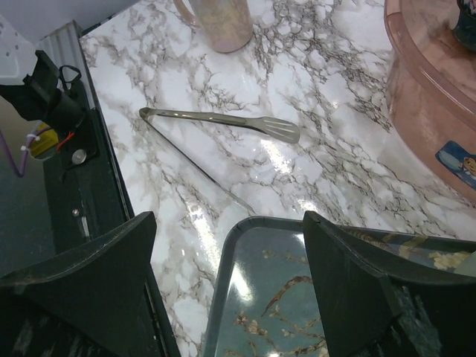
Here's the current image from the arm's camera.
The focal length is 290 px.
Which of these is nearer to the robot's fingertips: the tray seen at (265, 310) or the mug seen at (225, 21)?
Answer: The tray.
